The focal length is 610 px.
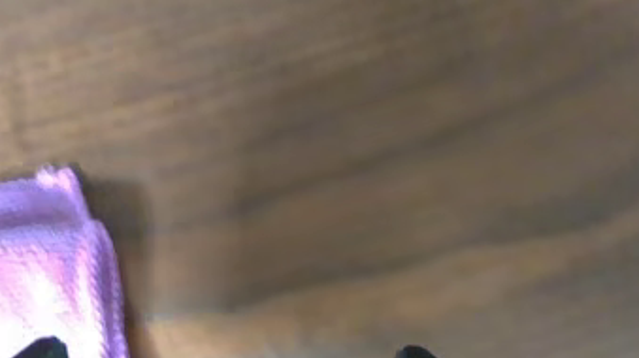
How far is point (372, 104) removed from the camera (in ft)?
0.605

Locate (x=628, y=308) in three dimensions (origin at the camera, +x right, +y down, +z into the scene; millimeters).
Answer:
(81, 34, 176)

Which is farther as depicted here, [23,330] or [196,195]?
[196,195]

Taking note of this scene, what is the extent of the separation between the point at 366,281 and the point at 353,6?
84 millimetres

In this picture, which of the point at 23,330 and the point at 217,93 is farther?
the point at 217,93

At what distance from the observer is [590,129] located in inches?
7.34

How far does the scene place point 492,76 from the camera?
0.618ft

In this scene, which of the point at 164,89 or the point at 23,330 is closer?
the point at 23,330

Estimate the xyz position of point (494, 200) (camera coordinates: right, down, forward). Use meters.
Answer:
(0.048, 0.006, 0.180)

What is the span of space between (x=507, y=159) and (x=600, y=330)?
51 millimetres

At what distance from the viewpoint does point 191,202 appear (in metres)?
0.175

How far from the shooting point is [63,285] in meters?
0.156

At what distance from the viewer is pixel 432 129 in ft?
0.603

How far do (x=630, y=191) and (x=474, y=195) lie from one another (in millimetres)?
42

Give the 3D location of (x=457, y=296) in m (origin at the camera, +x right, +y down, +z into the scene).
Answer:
(0.036, 0.032, 0.174)

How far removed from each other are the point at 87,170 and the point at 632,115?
158 millimetres

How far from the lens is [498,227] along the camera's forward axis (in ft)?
0.586

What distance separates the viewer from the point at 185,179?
17.6 centimetres

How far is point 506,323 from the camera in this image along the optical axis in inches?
6.82

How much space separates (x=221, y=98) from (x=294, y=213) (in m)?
0.041

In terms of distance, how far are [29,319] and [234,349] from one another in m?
0.056
